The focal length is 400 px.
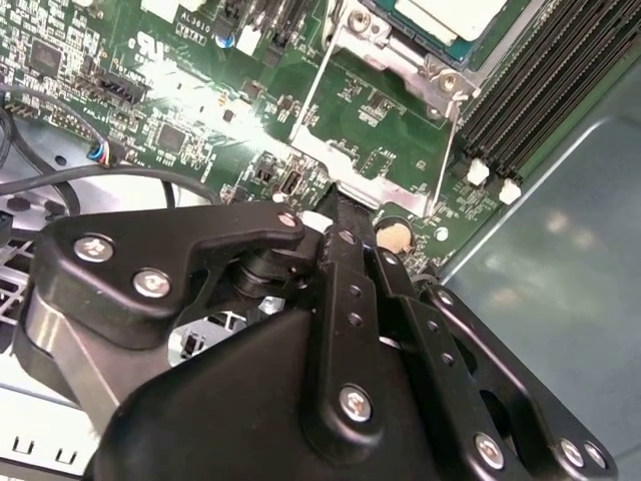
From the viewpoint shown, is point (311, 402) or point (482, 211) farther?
point (482, 211)

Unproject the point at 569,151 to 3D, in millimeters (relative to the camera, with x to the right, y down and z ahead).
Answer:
(119, -41, 186)

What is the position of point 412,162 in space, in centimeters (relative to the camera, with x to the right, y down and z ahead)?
(4.6, -3.7, 19.6)

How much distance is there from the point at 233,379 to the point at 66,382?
0.112 ft

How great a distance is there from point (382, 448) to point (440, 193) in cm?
16.1

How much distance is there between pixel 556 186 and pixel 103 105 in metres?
0.212

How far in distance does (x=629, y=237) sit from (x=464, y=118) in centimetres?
8.3

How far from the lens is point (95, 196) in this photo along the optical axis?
0.715 ft

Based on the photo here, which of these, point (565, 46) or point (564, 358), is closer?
point (565, 46)

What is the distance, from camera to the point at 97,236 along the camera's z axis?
2.83 inches

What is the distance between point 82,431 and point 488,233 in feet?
0.721

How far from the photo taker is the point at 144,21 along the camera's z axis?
0.526ft

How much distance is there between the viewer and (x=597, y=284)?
0.182 meters

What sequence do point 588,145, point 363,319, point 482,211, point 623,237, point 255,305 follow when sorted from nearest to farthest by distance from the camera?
point 363,319 → point 255,305 → point 623,237 → point 588,145 → point 482,211

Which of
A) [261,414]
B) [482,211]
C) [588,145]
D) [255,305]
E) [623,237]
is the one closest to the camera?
[261,414]

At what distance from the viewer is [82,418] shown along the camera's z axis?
0.568ft

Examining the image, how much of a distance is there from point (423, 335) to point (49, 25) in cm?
18.6

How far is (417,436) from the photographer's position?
0.071m

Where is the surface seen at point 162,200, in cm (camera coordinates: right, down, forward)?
(-8.6, -2.1, 21.9)

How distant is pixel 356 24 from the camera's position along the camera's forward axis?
0.513 feet

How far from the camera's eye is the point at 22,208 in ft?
0.712

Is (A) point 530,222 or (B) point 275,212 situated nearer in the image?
(B) point 275,212

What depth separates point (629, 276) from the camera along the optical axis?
17.5 centimetres
